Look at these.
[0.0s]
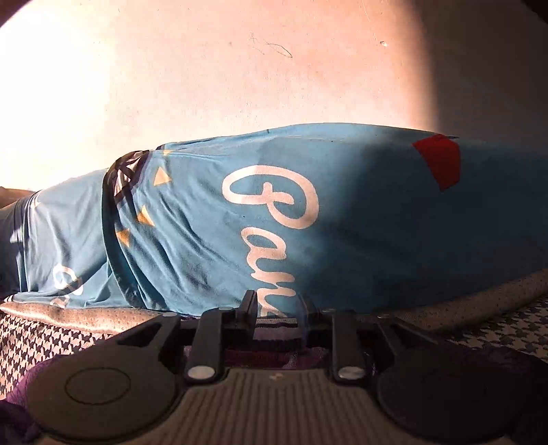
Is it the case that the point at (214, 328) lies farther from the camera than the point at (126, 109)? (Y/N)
N
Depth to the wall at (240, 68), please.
9.9 in
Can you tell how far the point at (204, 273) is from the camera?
9.3 in
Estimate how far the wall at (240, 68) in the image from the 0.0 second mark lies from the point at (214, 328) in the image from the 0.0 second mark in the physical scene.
11.3 in
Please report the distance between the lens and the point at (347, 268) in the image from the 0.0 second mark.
8.7 in
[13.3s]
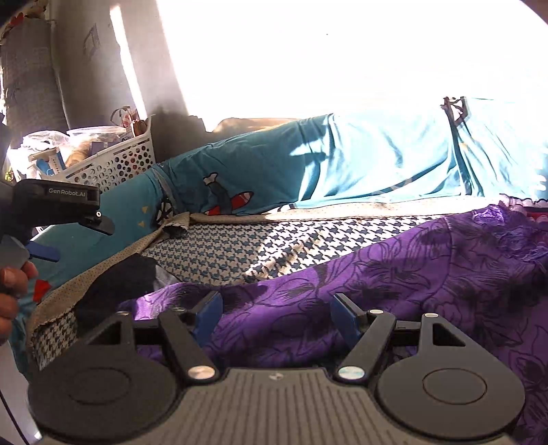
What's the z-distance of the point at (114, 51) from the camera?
24.9 in
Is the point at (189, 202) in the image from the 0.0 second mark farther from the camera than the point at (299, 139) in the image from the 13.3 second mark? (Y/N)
N
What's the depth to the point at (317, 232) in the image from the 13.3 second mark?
15.6 in
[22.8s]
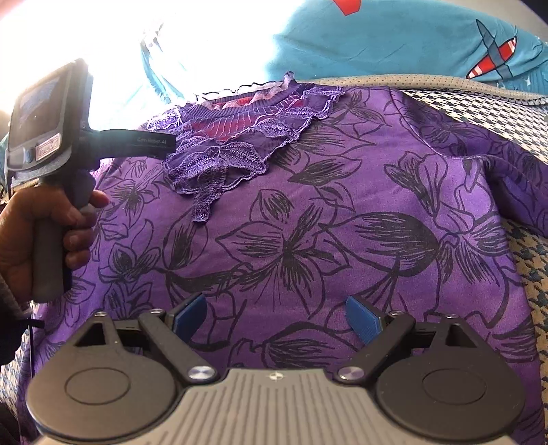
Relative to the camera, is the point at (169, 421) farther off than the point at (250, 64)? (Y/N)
N
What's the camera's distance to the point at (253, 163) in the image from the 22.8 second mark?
9.7 in
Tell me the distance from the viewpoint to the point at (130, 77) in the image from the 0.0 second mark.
10.0 in
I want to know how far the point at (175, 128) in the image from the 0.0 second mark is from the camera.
11.1 in
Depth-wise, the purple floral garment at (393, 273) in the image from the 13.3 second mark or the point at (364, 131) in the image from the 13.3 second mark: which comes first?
the purple floral garment at (393, 273) in the image from the 13.3 second mark
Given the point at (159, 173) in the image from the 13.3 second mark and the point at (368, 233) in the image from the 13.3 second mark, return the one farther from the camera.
the point at (159, 173) in the image from the 13.3 second mark
